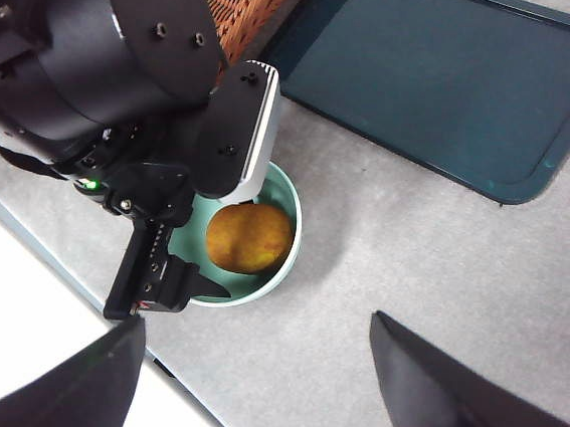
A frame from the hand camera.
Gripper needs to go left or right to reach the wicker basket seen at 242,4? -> Left.
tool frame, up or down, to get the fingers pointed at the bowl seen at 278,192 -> Down.
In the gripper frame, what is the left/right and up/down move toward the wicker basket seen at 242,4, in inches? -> 0.5in left, 4.0in up.
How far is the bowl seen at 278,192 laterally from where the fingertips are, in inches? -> 0.7in right.
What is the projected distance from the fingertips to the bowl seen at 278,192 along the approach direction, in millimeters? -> Approx. 233mm.
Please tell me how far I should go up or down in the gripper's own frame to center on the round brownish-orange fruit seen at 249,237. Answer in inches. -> 2.4in down.
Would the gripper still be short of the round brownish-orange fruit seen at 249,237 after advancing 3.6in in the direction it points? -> Yes.
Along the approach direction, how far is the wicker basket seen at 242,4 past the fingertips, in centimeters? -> Approx. 32.3cm.
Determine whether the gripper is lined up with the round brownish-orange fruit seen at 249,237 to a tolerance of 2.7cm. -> No.
